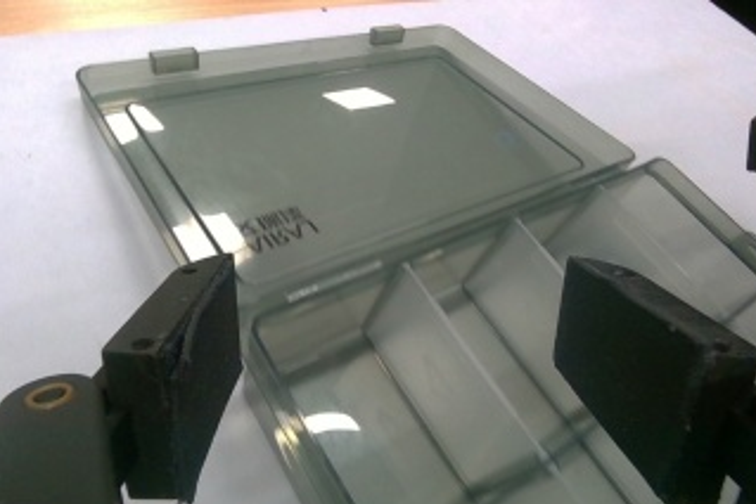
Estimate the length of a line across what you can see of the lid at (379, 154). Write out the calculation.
Real span: about 20.4 cm
Edges: (138, 181), (600, 130)
Span in pixels = sqrt((600 - 138)^2 + (181 - 130)^2) = 465 px
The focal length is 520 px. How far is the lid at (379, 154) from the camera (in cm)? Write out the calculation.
Depth = focal length * real span / span in pixels = 520 * 20.4 / 465 = 22.8 cm
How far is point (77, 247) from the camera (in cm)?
17.0
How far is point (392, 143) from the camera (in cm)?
24.1
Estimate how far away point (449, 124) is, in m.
0.261
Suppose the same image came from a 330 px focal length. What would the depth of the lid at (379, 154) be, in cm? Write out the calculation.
Depth = focal length * real span / span in pixels = 330 * 20.4 / 465 = 14.5 cm
